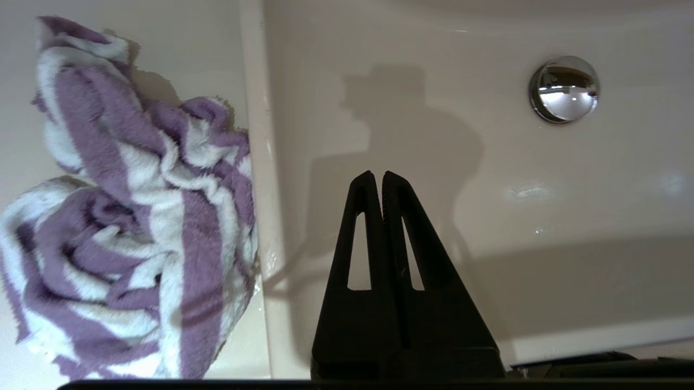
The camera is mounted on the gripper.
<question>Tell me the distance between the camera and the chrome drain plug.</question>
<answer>33.3 cm.</answer>
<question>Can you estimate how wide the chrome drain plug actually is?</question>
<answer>6.8 cm.</answer>
